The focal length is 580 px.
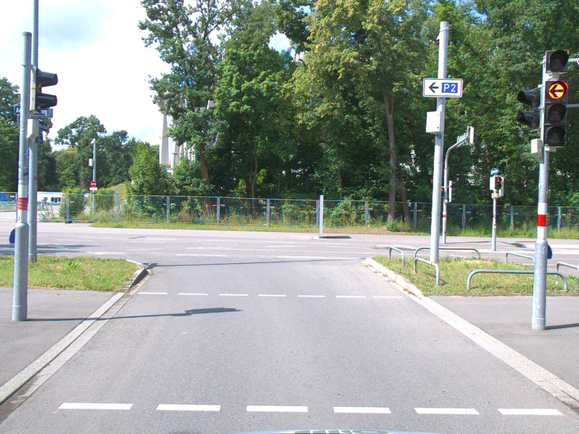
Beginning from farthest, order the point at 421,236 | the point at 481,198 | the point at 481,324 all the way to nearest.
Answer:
1. the point at 481,198
2. the point at 421,236
3. the point at 481,324

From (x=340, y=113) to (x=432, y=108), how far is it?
963cm

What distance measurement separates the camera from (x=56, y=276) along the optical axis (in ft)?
37.4

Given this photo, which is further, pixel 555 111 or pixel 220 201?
pixel 220 201

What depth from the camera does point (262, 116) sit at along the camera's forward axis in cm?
4287

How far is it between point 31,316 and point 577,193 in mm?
43070

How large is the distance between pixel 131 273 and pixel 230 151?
33782mm

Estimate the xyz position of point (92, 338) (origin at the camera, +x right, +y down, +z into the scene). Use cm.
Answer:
(-228, 134, 684)

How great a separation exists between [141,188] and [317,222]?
13.0m

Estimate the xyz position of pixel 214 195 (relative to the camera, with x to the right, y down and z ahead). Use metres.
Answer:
(-5.79, -1.56, 45.42)

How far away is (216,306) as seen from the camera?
909 centimetres

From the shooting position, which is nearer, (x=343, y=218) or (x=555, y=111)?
(x=555, y=111)

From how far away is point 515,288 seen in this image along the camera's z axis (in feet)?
35.8

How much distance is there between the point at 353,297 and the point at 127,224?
32.2 meters

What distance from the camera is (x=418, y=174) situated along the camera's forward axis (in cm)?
4418

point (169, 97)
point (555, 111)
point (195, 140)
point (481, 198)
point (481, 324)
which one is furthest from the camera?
point (481, 198)

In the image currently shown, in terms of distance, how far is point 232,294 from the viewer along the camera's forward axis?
10.3 meters

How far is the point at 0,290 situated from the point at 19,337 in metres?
3.75

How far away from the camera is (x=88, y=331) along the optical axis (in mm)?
7130

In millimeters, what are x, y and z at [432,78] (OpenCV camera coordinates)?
(3756, -3455, 15152)

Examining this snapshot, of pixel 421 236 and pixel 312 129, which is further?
pixel 312 129

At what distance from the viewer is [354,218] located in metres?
42.5

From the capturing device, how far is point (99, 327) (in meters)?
7.41
